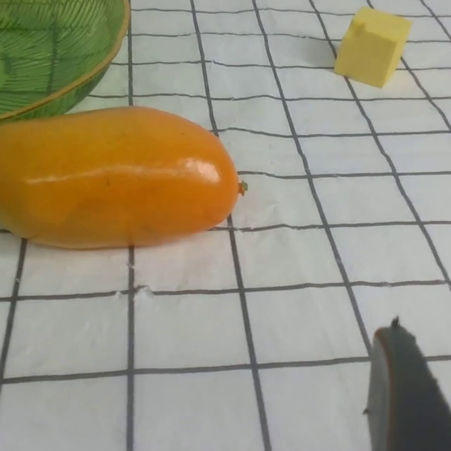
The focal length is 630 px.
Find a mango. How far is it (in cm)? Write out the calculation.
Pixel: (103, 177)
Edge pixels: (99, 109), (110, 247)
Apparent size = sqrt((110 - 99)^2 + (247 - 109)^2) = 138 px
Real size: about 6.1 cm
Distance from the camera = focal length * real size / apparent size = 630 * 6.1 / 138 = 27.8 cm
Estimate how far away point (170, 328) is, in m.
0.26
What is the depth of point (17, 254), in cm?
28.0
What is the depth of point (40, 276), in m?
0.27
